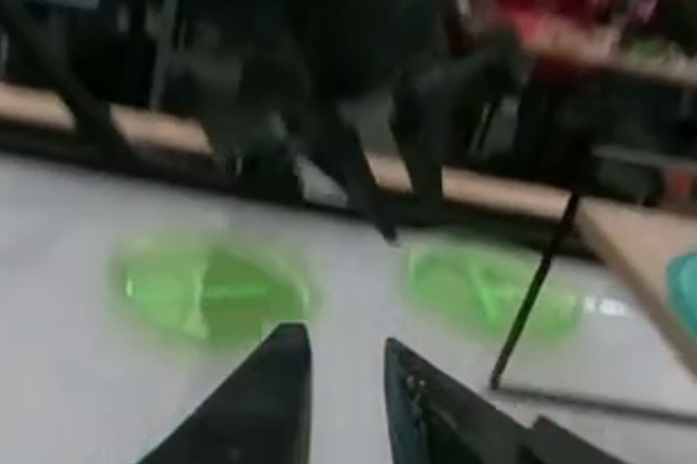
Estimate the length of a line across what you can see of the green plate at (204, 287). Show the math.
True size ≈ 14.3 cm
Edges: (116, 291), (312, 291)
Apparent size = 312 − 116 = 196 px
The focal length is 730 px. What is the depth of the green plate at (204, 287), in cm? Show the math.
Depth = focal length × true size / apparent size = 730 × 14.3 / 196 = 53.3 cm
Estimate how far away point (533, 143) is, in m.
2.624
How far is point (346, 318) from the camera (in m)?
0.526
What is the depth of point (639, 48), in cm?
293.3
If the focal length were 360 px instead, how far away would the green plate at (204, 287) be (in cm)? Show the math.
Depth = focal length × true size / apparent size = 360 × 14.3 / 196 = 26.3 cm
